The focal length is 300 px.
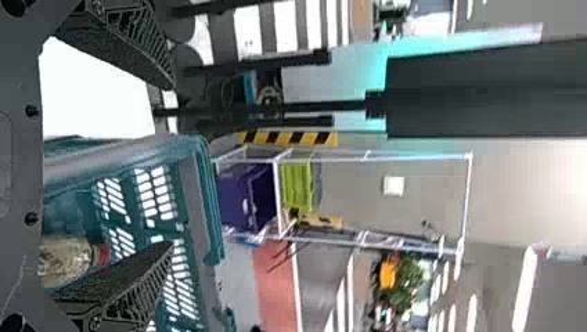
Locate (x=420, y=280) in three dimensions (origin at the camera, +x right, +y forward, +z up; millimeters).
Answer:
(2418, 5698, -2208)

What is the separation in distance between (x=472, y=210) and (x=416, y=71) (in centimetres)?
117.8

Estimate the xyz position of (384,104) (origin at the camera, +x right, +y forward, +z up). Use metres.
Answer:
(0.345, 1.143, 0.231)

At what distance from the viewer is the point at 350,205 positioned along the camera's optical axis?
217.3 centimetres

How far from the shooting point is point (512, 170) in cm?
173.4

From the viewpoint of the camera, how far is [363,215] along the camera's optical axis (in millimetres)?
2156

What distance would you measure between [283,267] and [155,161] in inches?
131.57

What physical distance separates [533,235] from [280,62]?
71.22 inches

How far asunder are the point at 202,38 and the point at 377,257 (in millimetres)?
5837

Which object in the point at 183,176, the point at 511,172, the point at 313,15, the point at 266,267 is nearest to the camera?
the point at 183,176

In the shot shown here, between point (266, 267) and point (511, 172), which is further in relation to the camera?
point (266, 267)

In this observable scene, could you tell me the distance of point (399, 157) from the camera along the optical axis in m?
1.793

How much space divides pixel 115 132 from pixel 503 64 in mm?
1223

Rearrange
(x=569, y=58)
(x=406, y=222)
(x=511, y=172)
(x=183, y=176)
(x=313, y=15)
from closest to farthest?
(x=183, y=176) < (x=569, y=58) < (x=511, y=172) < (x=406, y=222) < (x=313, y=15)

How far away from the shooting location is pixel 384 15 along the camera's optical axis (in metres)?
8.542

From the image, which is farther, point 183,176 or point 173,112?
point 173,112

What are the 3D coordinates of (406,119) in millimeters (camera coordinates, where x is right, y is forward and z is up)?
(453, 1204, 182)

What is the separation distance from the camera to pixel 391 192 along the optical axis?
2.033m

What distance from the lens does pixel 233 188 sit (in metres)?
1.844

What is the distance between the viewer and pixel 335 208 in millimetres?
2230

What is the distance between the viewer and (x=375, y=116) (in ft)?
3.926

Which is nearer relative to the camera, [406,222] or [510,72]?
[510,72]

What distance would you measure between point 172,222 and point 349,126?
1.758 metres
